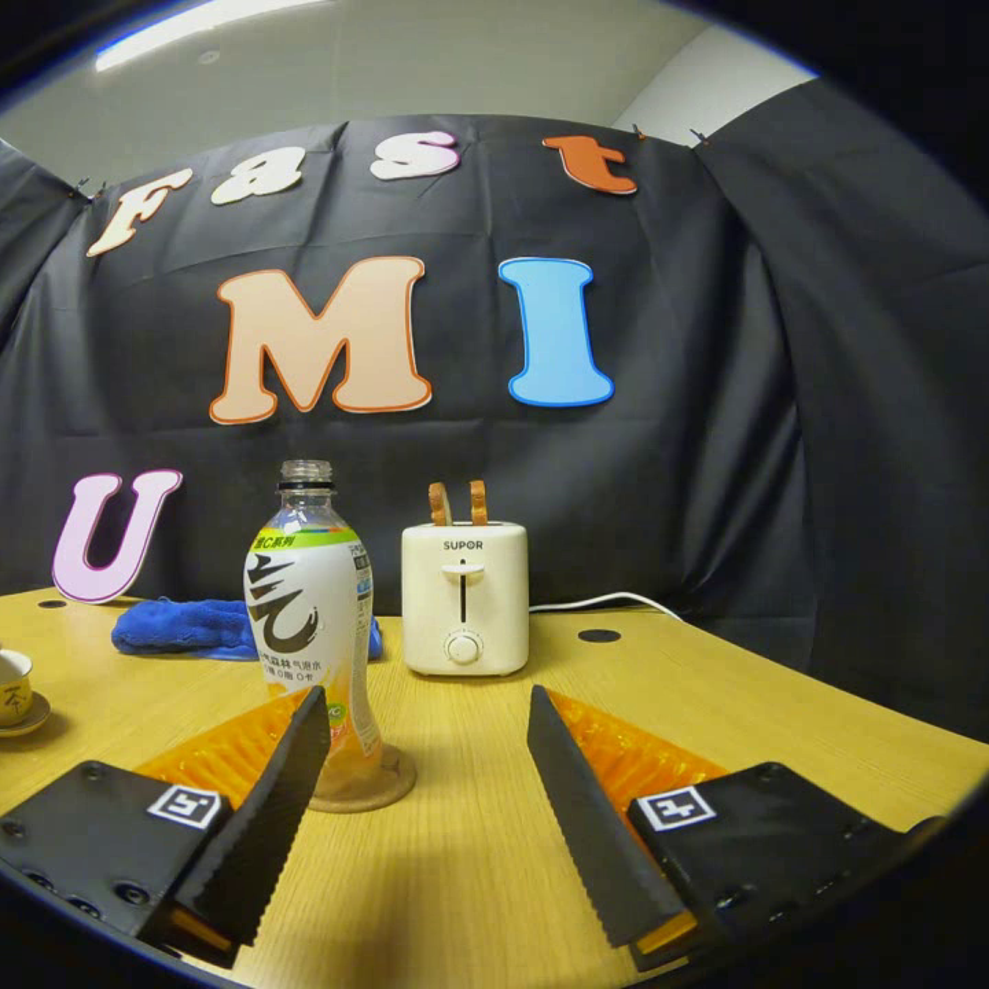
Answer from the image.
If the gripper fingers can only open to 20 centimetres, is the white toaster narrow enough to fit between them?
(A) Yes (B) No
(A) Yes
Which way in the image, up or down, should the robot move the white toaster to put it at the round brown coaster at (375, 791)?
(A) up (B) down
(B) down
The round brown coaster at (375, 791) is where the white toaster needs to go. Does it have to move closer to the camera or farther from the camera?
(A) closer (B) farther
(A) closer
